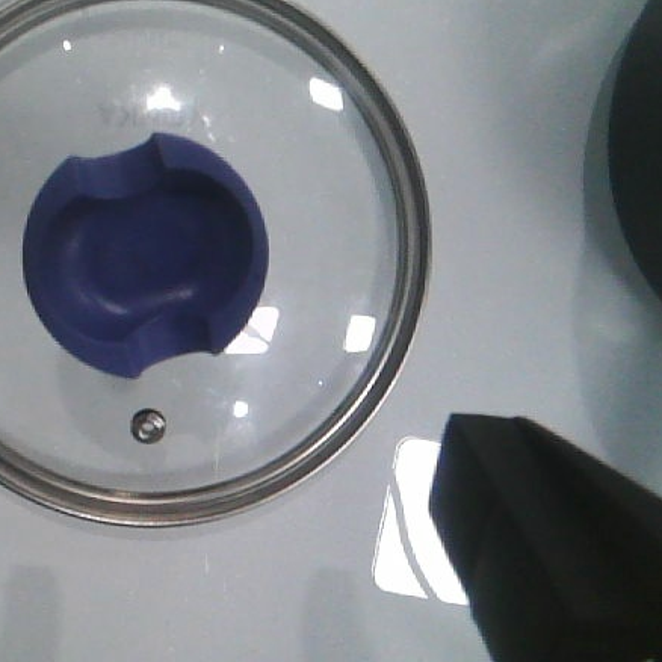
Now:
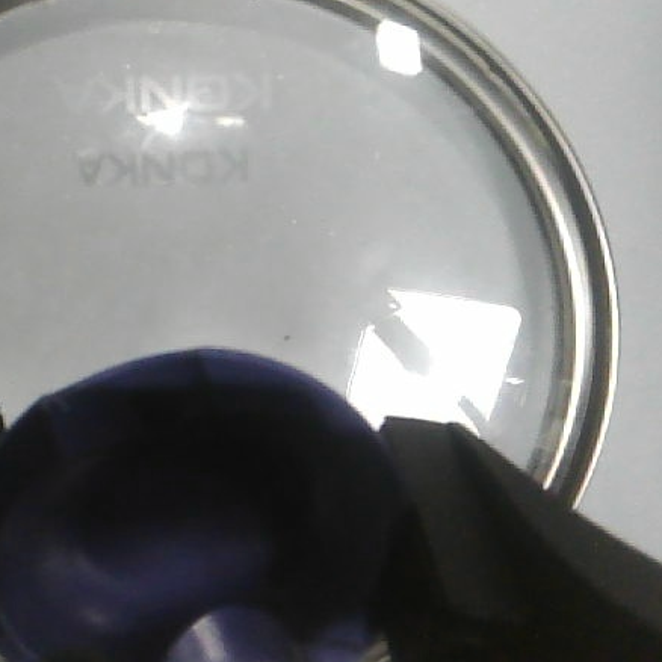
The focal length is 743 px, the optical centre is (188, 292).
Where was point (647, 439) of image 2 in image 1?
[469, 299]
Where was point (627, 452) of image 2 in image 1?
[457, 309]
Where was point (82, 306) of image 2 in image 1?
hidden
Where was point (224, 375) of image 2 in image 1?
[161, 146]
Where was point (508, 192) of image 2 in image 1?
[357, 129]
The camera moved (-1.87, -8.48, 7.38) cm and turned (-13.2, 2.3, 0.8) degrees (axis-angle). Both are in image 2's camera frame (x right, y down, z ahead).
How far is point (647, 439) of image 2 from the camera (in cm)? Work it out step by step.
Same point in image 1: (469, 299)
Lens distortion: small
Corrected for the turn = (469, 299) rotated by (13.2, -2.3, -0.8) degrees = (441, 122)
Disparity in y = 122 - 439 = -317 px
Pixels from centre = 122 - 292 = -170 px
Depth = (focal length · move down - pixels from centre · move ahead) / disparity = (743 · (-8.48) - (-170) · 7.38) / (-317) = (-6300.64 - (-1254.6)) / (-317) = -5046.04 / (-317) = 15.9 cm
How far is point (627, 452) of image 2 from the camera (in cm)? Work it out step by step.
Same point in image 1: (457, 309)
Lens distortion: small
Corrected for the turn = (457, 309) rotated by (13.2, -2.3, -0.8) degrees = (428, 133)
Disparity in y = 133 - 452 = -319 px
Pixels from centre = 133 - 292 = -159 px
Depth = (focal length · move down - pixels from centre · move ahead) / disparity = (743 · (-8.48) - (-159) · 7.38) / (-319) = (-6300.64 - (-1173.42)) / (-319) = -5127.22 / (-319) = 16.1 cm
